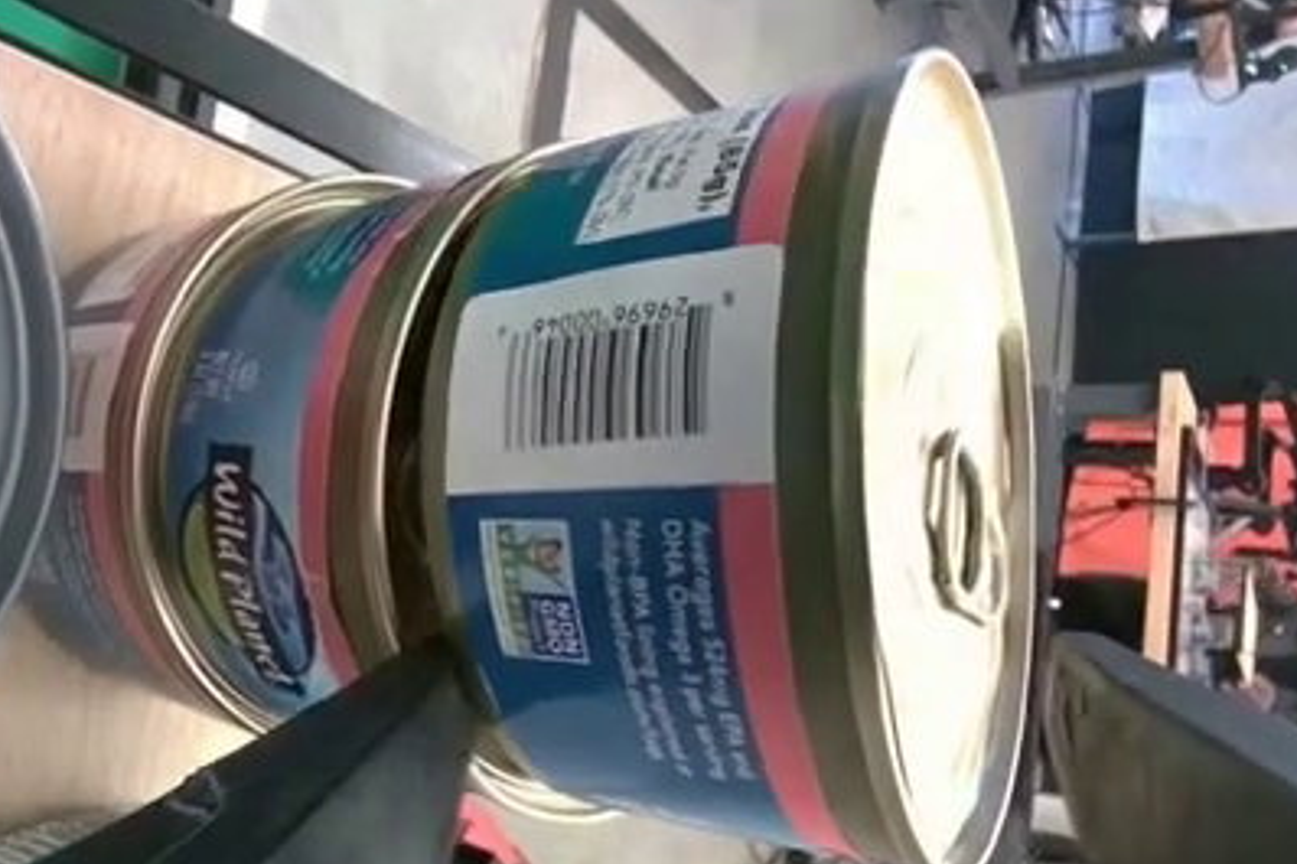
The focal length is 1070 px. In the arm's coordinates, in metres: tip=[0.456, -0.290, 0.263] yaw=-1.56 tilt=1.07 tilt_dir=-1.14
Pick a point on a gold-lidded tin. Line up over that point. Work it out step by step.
Gold-lidded tin: pixel (754, 451)
Going straight down, the gripper lands at: (782, 691)
Gap right in the image ≈ -0.022 m
Gap up in the image ≈ 0.022 m
Image right, in the arm's axes = (cos(yaw), sin(yaw)) = (cos(-1.56), sin(-1.56)) = (0.011, -1.000)
Image up, in the arm's axes = (-sin(yaw), cos(yaw)) = (1.000, 0.011)
Move = gap right × image right + gap up × image up = -0.022 × (0.011, -1.000) + 0.022 × (1.000, 0.011) = (0.022, 0.022) m
Target = tip + move = (0.456, -0.290) + (0.022, 0.022) = (0.478, -0.268) m
Distance to move = √(0.022² + 0.022²) = 0.031 m
Lined up before the move (within 0.02 m)? 0.031 ≥ 0.02, so no
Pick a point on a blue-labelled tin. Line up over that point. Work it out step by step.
Blue-labelled tin: pixel (249, 490)
Going straight down, the gripper lands at: (782, 691)
Gap right in the image ≈ -0.026 m
Gap up in the image ≈ 0.020 m
Image right, in the arm's axes = (cos(yaw), sin(yaw)) = (cos(-1.56), sin(-1.56)) = (0.011, -1.000)
Image up, in the arm's axes = (-sin(yaw), cos(yaw)) = (1.000, 0.011)
Move = gap right × image right + gap up × image up = -0.026 × (0.011, -1.000) + 0.020 × (1.000, 0.011) = (0.020, 0.026) m
Target = tip + move = (0.456, -0.290) + (0.020, 0.026) = (0.476, -0.264) m
Distance to move = √(0.020² + 0.026²) = 0.033 m
Lined up before the move (within 0.02 m)? 0.033 ≥ 0.02, so no
